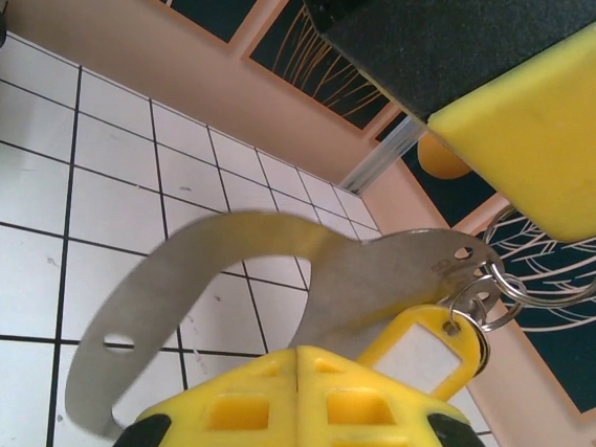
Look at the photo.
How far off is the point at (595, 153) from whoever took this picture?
7.2 cm
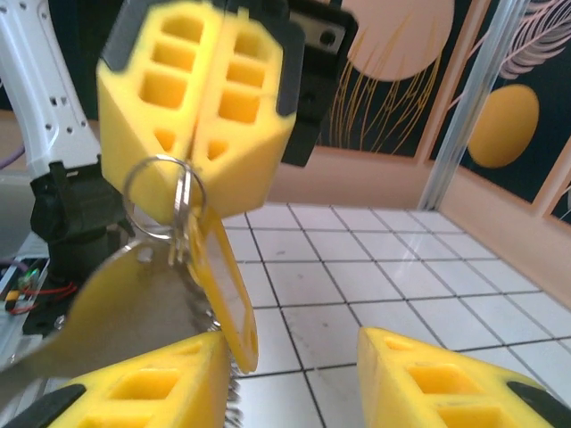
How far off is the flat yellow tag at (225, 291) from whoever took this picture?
8.4 cm
